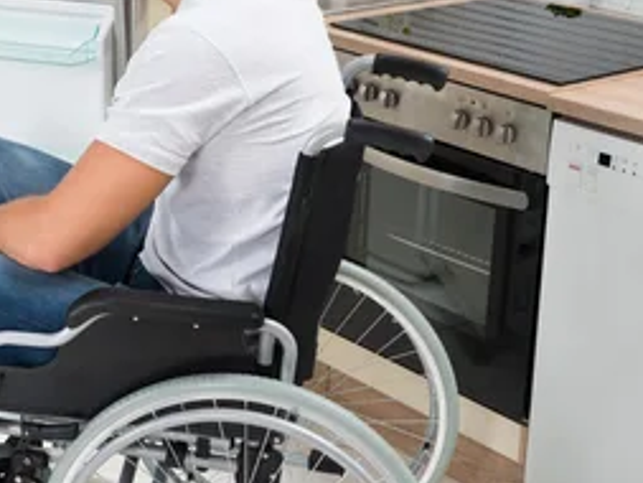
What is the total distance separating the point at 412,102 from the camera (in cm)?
265

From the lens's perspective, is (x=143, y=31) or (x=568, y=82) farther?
(x=143, y=31)

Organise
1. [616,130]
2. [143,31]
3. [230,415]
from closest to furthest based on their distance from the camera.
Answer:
1. [230,415]
2. [616,130]
3. [143,31]

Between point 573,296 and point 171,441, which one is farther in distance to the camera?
point 573,296

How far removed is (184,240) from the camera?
2.02 m

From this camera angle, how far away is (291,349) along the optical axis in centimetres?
192

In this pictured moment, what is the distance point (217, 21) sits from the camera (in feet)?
6.06

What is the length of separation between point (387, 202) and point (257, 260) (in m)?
0.84

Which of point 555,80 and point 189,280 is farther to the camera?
point 555,80

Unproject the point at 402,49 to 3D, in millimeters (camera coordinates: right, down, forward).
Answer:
(146, -349, 2680)

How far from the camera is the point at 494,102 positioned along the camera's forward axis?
251 centimetres

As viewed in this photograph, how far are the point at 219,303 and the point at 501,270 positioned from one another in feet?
2.77

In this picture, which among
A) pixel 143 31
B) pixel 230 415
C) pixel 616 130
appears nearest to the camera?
pixel 230 415

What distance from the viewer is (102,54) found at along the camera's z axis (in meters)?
2.39

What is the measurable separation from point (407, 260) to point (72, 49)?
76cm

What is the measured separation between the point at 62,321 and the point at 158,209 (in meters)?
0.25

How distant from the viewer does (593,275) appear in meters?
2.43

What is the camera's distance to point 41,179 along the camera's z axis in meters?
2.24

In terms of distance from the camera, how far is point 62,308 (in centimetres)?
190

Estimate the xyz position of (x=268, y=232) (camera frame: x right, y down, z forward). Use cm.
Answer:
(-7, -1, 196)

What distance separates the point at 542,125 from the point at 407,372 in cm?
60

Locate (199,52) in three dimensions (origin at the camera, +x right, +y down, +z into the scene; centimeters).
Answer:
(-15, -24, 183)

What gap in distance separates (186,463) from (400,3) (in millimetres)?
1414
